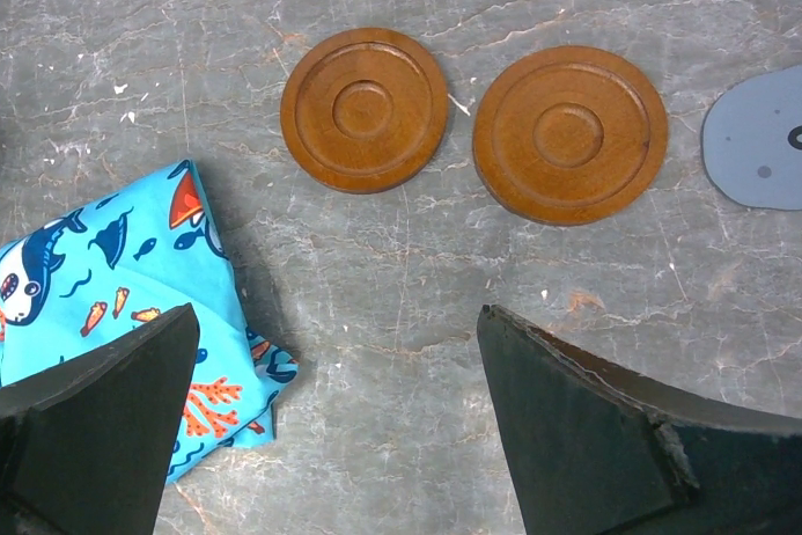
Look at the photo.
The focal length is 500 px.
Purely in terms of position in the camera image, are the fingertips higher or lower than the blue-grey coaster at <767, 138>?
Lower.
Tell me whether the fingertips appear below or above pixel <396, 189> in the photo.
Below.
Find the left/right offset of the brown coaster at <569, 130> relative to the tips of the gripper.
Right: 0.139 m.
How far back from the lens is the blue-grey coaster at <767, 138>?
Roughly 0.283 m.
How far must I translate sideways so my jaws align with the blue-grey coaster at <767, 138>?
Right: 0.245 m.
